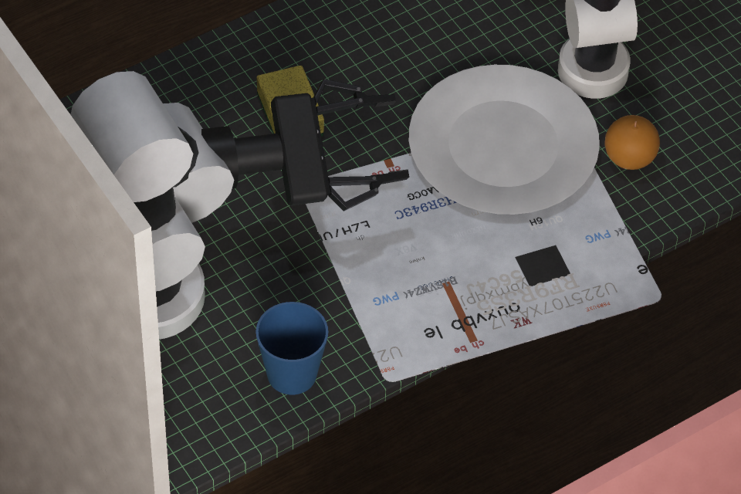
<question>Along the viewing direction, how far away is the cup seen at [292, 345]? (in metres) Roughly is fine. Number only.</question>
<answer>3.2</answer>
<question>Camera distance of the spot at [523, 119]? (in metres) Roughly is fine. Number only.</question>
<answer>3.4</answer>
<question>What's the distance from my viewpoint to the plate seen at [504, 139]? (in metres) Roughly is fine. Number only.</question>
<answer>3.4</answer>
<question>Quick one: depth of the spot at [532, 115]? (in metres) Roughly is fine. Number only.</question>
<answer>3.4</answer>
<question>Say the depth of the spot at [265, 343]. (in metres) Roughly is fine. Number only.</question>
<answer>3.2</answer>
